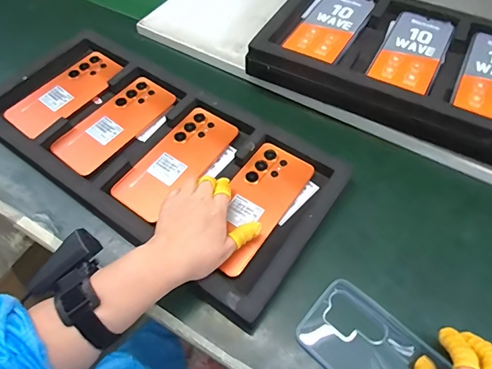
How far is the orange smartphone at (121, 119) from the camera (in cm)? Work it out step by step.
Opposite edges: (65, 164), (163, 88)
True size across the line of sight ≈ 17.1 cm
Size in the image = sqrt((163 - 65)^2 + (164 - 88)^2) = 124 px
Focal length ≈ 390 px
Distance from the camera = focal length * true size / size in the image = 390 * 17.1 / 124 = 53.8 cm
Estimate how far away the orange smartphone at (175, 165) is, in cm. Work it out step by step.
Opposite edges: (129, 209), (220, 118)
True size across the line of sight ≈ 16.5 cm
Size in the image = sqrt((220 - 129)^2 + (209 - 118)^2) = 129 px
Distance from the camera = focal length * true size / size in the image = 390 * 16.5 / 129 = 49.9 cm
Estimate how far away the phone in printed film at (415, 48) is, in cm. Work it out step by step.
Opposite edges: (424, 16), (397, 87)
True size across the line of sight ≈ 10.2 cm
Size in the image = sqrt((424 - 397)^2 + (87 - 16)^2) = 76 px
Distance from the camera = focal length * true size / size in the image = 390 * 10.2 / 76 = 52.3 cm
